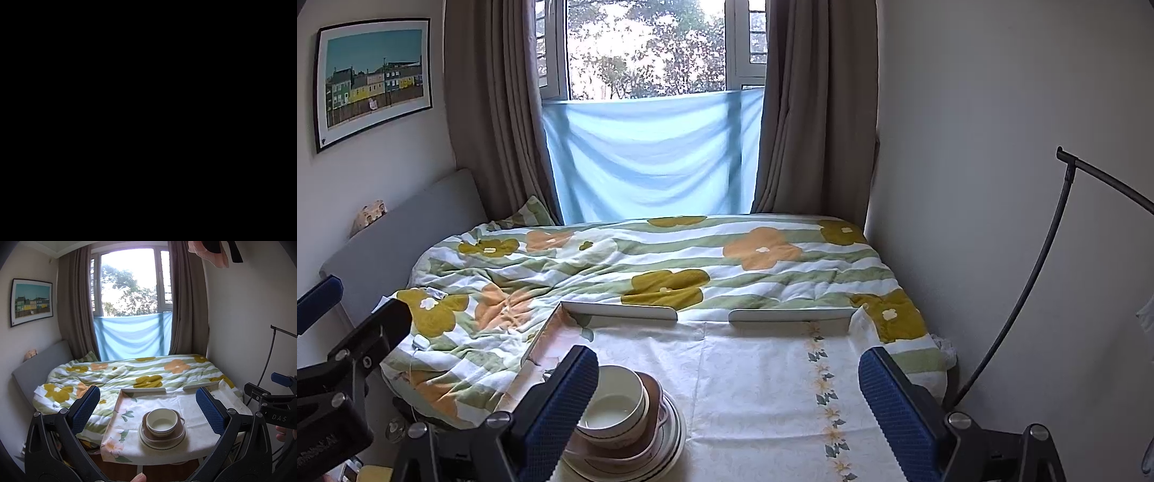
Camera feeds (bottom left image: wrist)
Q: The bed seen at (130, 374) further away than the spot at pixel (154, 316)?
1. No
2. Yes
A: 1
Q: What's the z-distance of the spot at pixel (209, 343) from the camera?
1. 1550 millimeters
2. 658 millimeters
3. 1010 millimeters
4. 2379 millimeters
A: 1
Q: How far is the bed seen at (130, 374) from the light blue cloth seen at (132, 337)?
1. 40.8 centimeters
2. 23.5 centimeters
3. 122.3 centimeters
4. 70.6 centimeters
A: 4
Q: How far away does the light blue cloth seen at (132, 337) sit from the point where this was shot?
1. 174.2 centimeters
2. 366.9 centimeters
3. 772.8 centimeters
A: 1
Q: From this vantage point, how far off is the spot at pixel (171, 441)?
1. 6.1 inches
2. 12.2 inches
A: 2
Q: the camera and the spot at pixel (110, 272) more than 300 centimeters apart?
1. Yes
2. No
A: 2
